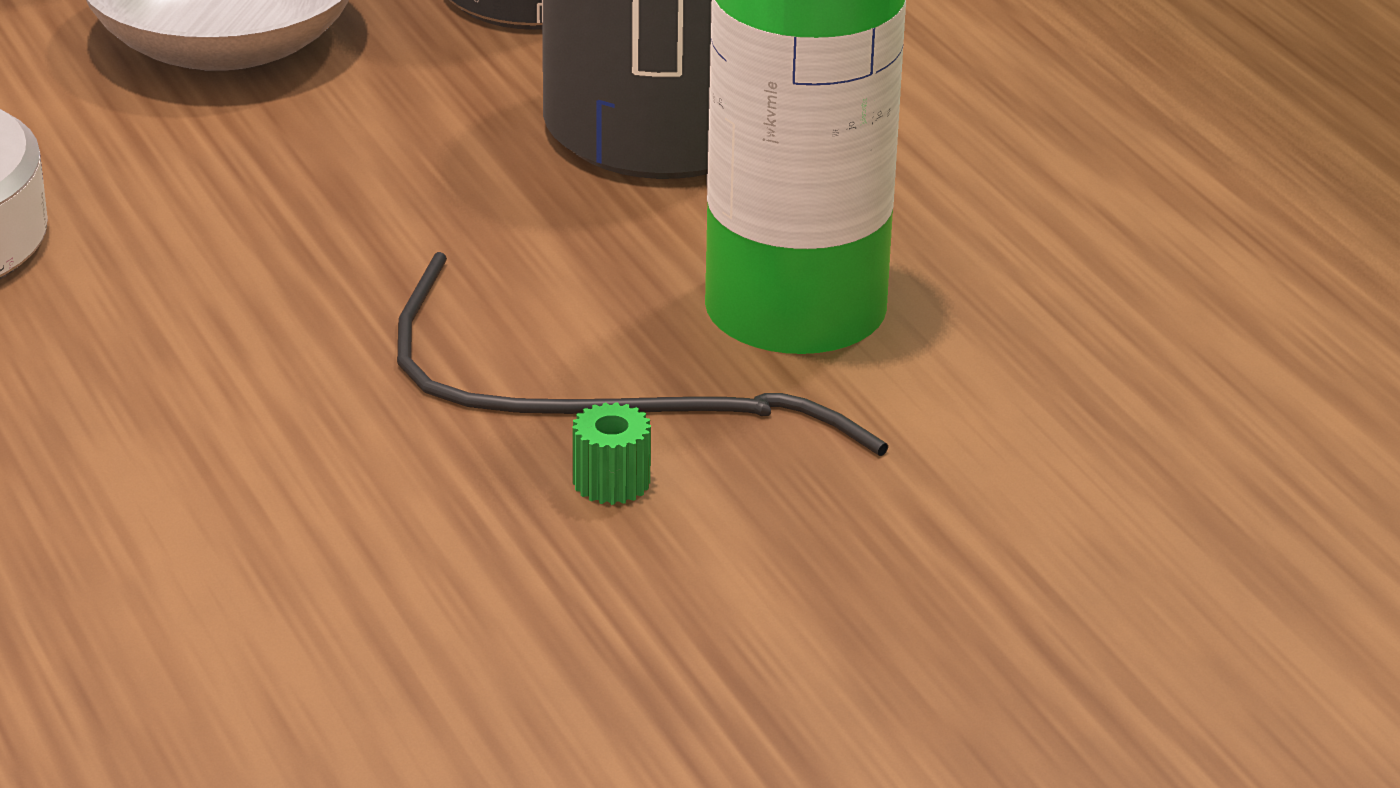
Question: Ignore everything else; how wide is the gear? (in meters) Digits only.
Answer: 0.023

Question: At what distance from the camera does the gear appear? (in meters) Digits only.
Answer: 0.965

